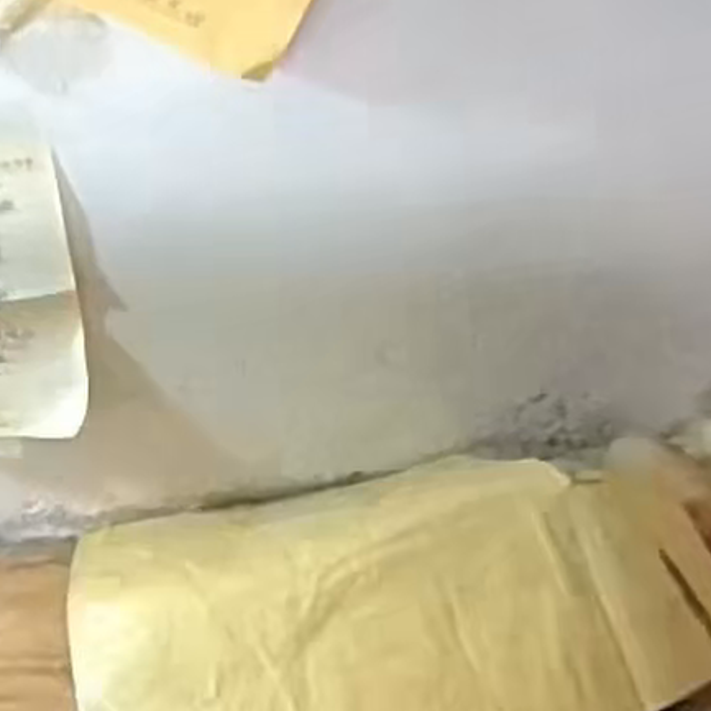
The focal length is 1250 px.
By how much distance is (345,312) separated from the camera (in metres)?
0.789

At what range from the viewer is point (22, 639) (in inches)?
29.89

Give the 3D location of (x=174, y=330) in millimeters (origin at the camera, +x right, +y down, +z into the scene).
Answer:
(-113, -15, 770)

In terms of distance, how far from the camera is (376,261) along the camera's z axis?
77.0cm

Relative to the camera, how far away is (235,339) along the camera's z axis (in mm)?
784

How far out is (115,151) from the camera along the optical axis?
692 millimetres

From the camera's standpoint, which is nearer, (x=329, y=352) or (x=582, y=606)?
(x=582, y=606)

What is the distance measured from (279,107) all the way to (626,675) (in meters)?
0.365

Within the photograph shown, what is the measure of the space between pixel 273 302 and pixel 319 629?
0.651 ft

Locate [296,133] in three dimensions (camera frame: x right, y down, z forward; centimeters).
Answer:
(-3.4, -12.6, 70.6)

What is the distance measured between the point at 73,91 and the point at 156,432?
24.4 cm

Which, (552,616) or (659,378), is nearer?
(552,616)

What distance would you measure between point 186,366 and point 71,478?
111 mm

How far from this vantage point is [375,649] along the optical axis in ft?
2.332

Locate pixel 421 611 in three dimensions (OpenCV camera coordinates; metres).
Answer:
(0.036, 0.145, 0.720)

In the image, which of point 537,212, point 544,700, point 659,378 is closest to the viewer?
point 544,700

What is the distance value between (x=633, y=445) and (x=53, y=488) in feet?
1.250

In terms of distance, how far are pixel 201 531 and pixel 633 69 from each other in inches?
15.18

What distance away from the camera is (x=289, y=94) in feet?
2.262

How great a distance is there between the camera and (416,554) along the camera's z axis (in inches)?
29.05

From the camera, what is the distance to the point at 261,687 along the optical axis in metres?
0.708

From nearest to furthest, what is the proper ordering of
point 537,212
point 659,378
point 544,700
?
point 544,700
point 537,212
point 659,378
